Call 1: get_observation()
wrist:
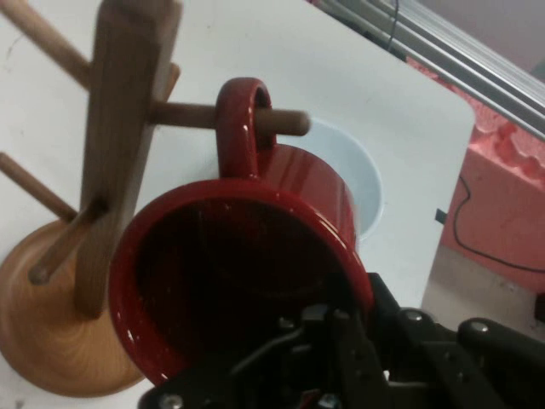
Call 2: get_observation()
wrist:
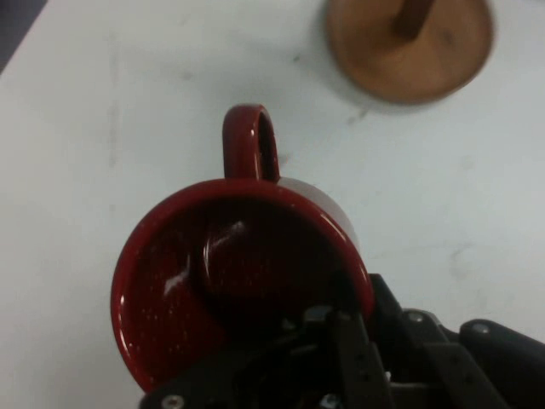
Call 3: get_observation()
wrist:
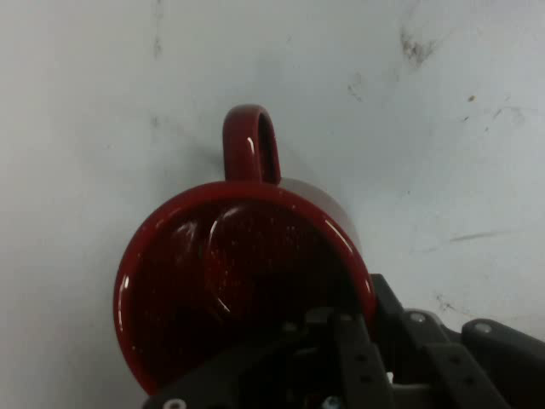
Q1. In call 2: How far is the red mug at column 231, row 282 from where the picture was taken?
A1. 22.0 cm

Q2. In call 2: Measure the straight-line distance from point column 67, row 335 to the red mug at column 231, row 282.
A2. 25.8 cm

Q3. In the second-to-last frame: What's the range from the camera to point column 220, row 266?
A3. 21.9 cm

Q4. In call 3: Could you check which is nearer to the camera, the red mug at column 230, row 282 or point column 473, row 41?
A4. the red mug at column 230, row 282

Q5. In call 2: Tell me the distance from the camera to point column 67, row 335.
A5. 41.9 cm

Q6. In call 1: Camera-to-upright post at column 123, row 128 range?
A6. 20.1 cm

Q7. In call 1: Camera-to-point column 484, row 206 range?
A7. 114.4 cm

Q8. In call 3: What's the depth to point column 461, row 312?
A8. 26.3 cm

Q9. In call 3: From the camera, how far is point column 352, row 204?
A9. 27.2 cm

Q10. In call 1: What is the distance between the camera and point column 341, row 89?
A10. 63.3 cm

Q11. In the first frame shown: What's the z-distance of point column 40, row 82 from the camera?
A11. 50.3 cm

